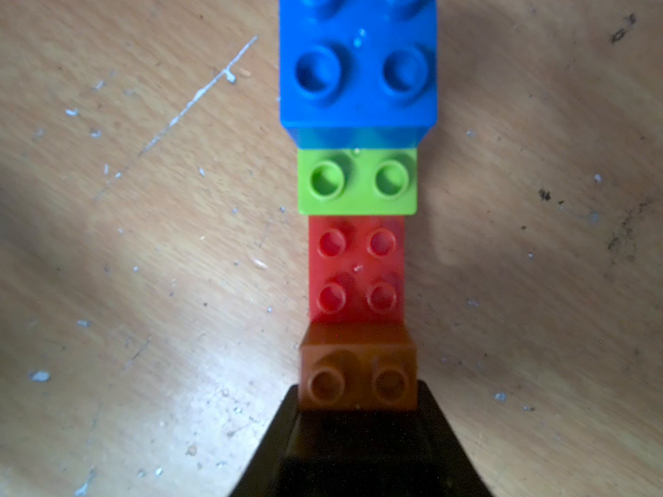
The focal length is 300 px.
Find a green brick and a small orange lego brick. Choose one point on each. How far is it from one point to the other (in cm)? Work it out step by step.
Green brick: at (349, 181), depth ≈ 7.8 cm
Small orange lego brick: at (358, 360), depth ≈ 7.5 cm
Gap in the image plane ≈ 4.2 cm
Depth gap = 7.8 − 7.5 = 0.3 cm
Straight-line distance = √(gap in the image plane² + depth gap²) = √(4.2² + 0.3²) = 4.2 cm
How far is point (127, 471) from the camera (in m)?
0.12
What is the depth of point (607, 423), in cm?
12.3
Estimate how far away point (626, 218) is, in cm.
12.3
